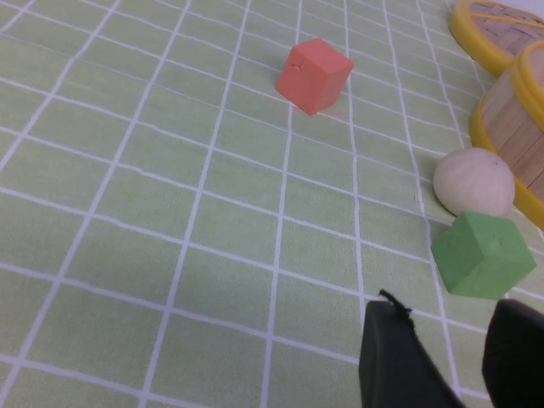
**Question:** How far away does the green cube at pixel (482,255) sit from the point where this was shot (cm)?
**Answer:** 27.4

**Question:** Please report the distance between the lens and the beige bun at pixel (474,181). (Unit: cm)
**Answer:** 32.7

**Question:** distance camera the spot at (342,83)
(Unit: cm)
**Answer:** 37.6

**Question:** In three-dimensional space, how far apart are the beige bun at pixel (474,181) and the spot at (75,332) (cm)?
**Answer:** 24.9

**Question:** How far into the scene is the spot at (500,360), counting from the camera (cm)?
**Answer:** 11.3

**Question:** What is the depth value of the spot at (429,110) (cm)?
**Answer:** 43.7

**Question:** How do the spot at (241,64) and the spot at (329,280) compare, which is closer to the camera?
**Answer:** spot at (329,280)

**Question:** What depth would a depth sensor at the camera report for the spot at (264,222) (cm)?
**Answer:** 28.1

